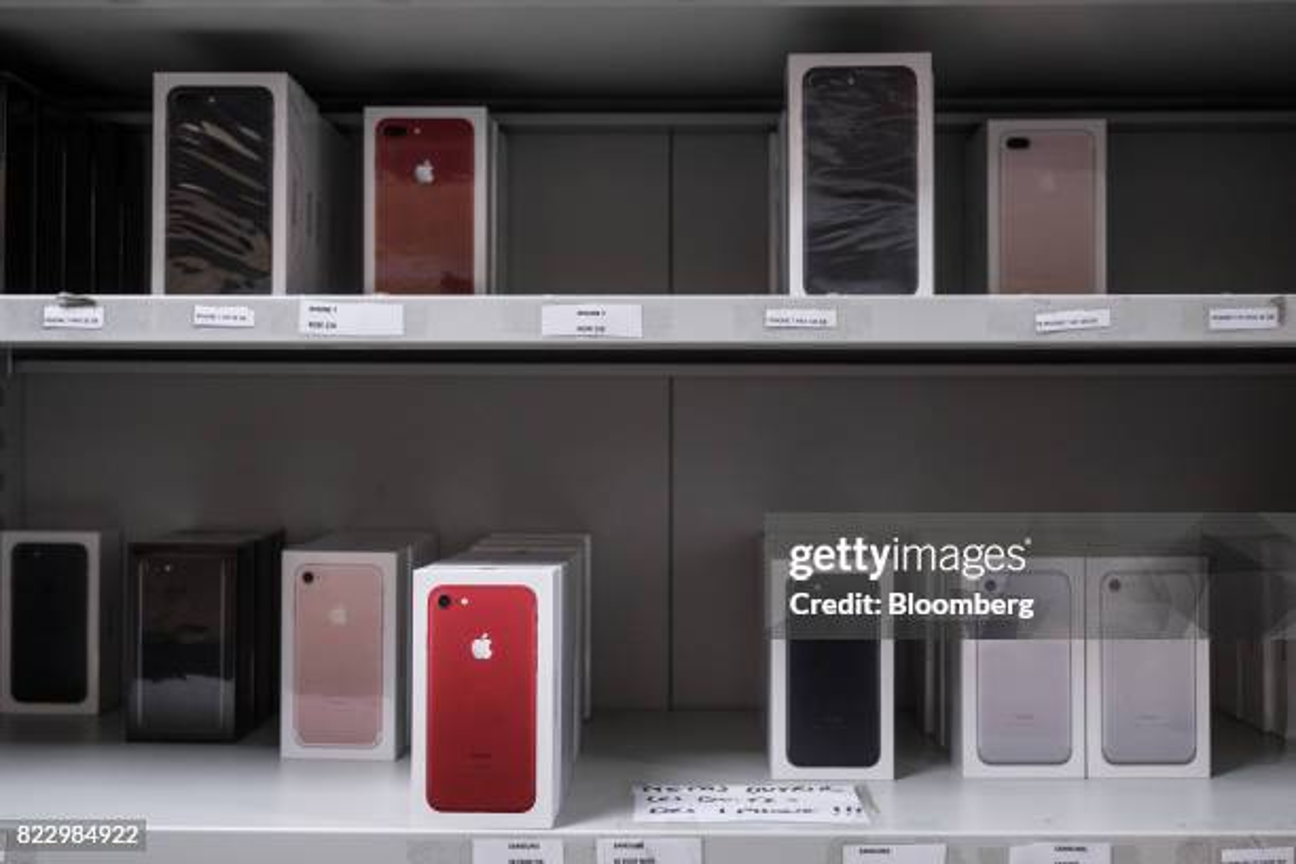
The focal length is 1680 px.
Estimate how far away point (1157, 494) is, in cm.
128.6
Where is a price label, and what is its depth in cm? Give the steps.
Pixel: (350, 318)
Endpoints: (299, 318), (403, 320)
Size in pixels = √((403 - 299)² + (320 - 318)²) = 104 px
Actual size ≈ 6.3 cm
Depth = focal length × actual size / size in pixels = 1680 × 6.3 / 104 = 101.8 cm
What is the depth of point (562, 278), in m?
1.300
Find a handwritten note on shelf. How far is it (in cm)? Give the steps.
Pixel: (750, 803)
Endpoints: (636, 801), (862, 805)
Size in pixels = √((862 - 636)² + (805 - 801)²) = 226 px
Actual size ≈ 13.9 cm
Depth = focal length × actual size / size in pixels = 1680 × 13.9 / 226 = 103.3 cm
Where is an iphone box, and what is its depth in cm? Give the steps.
Pixel: (494, 691)
Endpoints: (486, 829), (498, 553)
Size in pixels = √((498 - 486)² + (829 - 553)²) = 276 px
Actual size ≈ 16.6 cm
Depth = focal length × actual size / size in pixels = 1680 × 16.6 / 276 = 101.0 cm
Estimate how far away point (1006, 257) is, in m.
1.132
